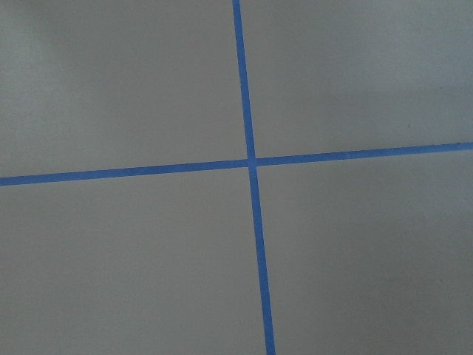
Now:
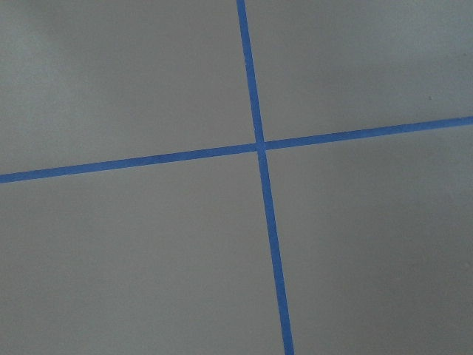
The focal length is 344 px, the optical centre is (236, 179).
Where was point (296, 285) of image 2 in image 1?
[280, 296]
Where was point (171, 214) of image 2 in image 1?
[164, 223]
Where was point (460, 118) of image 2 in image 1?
[435, 146]
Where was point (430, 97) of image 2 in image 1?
[409, 125]
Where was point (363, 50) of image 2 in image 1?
[350, 78]
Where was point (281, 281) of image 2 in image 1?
[266, 291]
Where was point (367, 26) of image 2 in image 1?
[355, 56]
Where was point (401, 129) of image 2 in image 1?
[382, 153]
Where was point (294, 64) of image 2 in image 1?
[286, 87]
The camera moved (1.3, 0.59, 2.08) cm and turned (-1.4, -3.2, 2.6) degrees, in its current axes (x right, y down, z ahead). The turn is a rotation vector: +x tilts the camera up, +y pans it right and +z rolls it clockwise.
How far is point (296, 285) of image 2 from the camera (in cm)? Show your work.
In image 1: (280, 296)
Lens distortion: small
With the camera's turn undone = (280, 296) rotated by (1.4, 3.2, -2.6) degrees = (304, 285)
Shift in x = 304 - 296 = 8 px, too small to triangulate
Estimated depth ≈ 37.5 cm
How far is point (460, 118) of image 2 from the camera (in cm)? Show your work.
In image 1: (435, 146)
Lens distortion: small
With the camera's turn undone = (435, 146) rotated by (1.4, 3.2, -2.6) degrees = (460, 126)
Shift in y = 126 - 118 = 8 px, too small to triangulate
Estimated depth ≈ 39.8 cm
